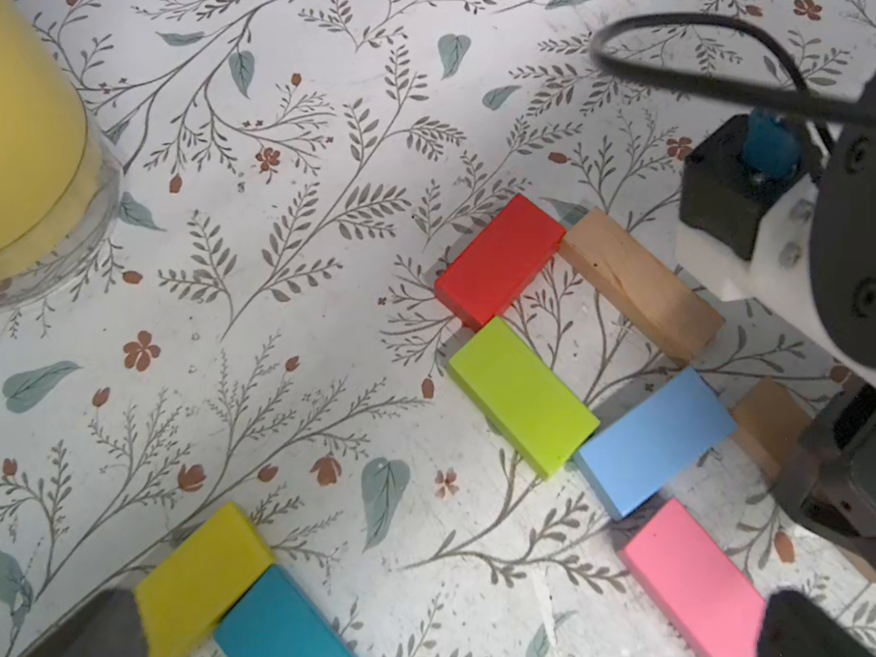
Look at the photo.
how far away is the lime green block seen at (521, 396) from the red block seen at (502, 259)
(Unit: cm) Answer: Around 5.9 cm.
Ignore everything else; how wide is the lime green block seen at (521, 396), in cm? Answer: Around 3.2 cm.
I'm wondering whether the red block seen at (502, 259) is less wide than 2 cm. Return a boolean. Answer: False
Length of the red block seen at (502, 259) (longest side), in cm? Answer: Around 6.2 cm.
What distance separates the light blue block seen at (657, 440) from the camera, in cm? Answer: Around 25.9 cm.
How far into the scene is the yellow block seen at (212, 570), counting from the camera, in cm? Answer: Around 24.1 cm.
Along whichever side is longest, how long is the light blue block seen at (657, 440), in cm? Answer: Around 6.3 cm.
